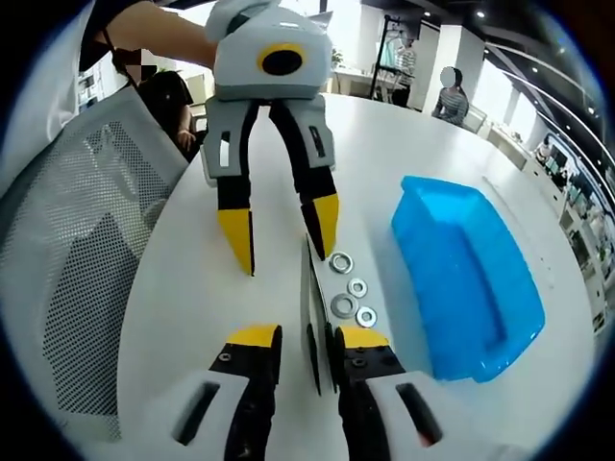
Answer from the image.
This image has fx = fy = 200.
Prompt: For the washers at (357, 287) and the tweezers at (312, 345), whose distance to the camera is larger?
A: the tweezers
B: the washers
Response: B: the washers

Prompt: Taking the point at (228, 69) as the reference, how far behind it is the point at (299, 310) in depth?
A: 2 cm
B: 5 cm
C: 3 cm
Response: B: 5 cm

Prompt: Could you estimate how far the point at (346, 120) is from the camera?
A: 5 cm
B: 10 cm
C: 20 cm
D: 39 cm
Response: D: 39 cm

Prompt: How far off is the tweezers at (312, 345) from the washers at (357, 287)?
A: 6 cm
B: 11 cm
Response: A: 6 cm

